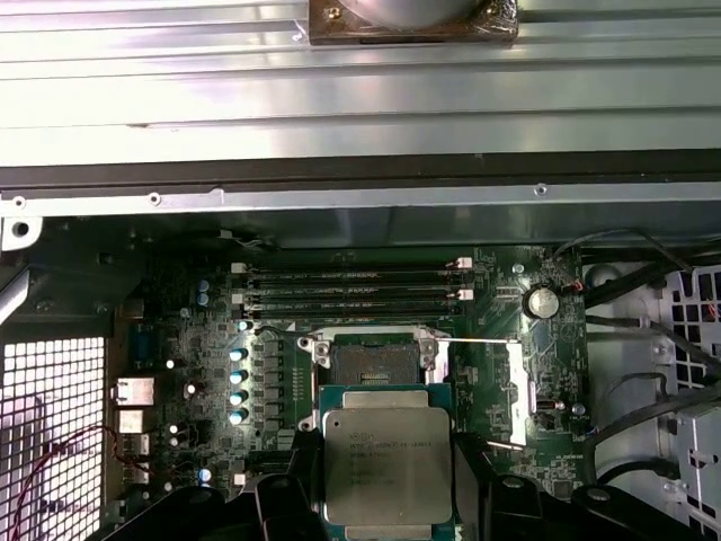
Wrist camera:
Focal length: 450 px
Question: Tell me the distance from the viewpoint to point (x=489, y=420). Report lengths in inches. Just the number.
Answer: 11.6

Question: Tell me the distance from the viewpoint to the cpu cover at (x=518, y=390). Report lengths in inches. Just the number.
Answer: 9.8

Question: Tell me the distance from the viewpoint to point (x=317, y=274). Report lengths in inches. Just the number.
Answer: 12.0

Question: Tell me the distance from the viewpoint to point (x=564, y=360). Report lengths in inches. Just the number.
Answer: 11.7

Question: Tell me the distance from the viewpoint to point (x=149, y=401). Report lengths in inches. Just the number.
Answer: 10.7

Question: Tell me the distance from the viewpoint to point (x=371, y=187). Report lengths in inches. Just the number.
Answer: 6.2

